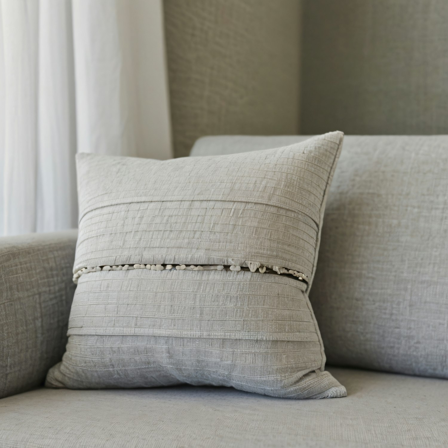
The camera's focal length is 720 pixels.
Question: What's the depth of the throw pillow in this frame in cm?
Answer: around 111.7cm

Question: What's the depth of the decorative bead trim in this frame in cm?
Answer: around 112.1cm

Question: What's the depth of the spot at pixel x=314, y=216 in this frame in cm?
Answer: around 118.6cm

